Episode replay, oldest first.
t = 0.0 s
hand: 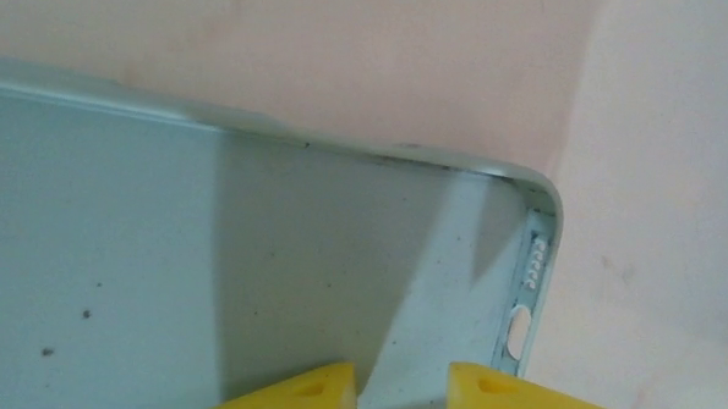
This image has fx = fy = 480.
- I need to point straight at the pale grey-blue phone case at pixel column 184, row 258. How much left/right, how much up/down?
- Left 3.6 centimeters / up 3.0 centimeters.
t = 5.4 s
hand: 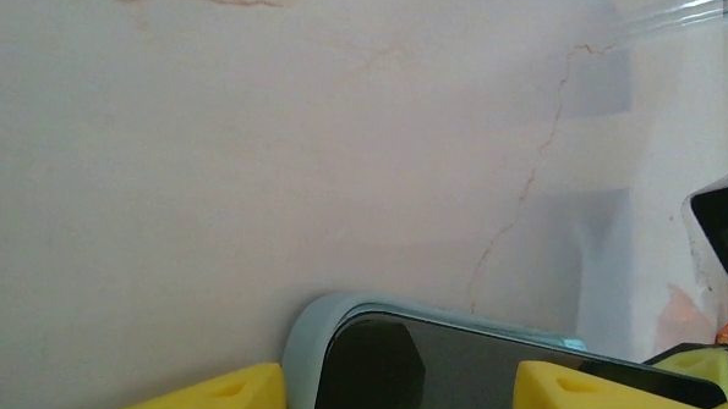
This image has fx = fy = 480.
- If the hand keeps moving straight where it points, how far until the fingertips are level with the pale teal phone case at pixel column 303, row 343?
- 0.9 centimeters.
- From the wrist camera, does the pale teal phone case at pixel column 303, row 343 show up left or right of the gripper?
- Left.
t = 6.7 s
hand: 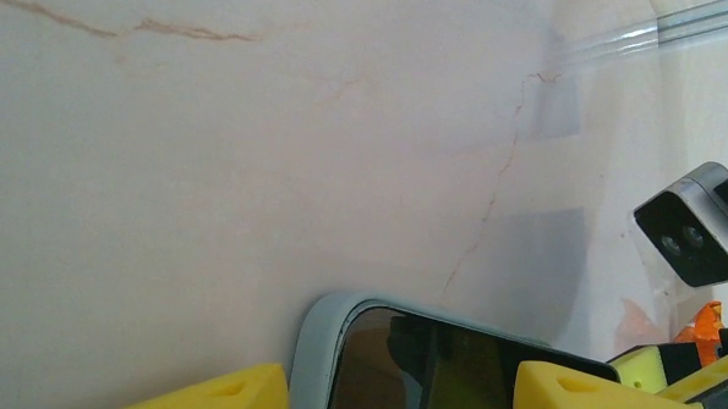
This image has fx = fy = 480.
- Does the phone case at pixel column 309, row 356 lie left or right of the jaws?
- Left.
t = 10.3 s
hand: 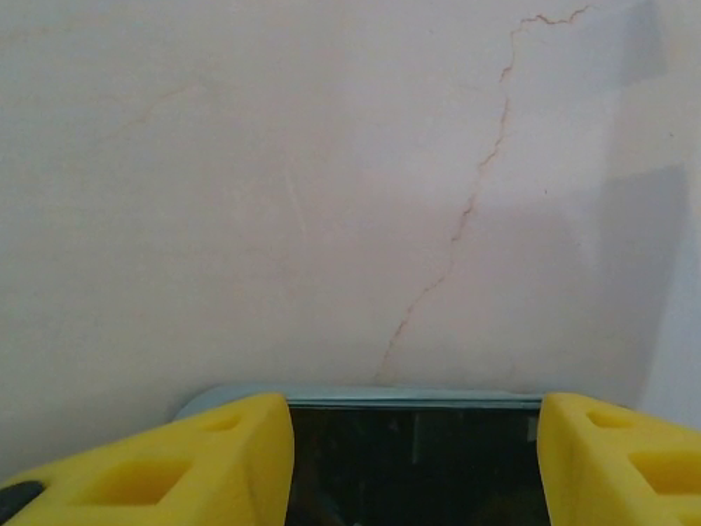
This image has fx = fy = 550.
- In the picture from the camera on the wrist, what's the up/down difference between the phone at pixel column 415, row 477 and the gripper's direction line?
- Down 3.6 centimeters.
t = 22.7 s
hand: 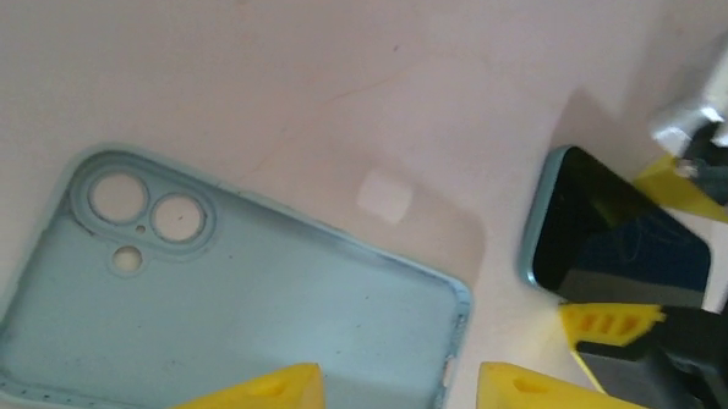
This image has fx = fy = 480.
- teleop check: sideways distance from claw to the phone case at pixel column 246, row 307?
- Left 5.1 centimeters.
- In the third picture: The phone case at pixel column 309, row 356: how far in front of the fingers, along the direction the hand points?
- 1.4 centimeters.
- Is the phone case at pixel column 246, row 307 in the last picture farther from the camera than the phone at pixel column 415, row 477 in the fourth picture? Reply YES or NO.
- YES.
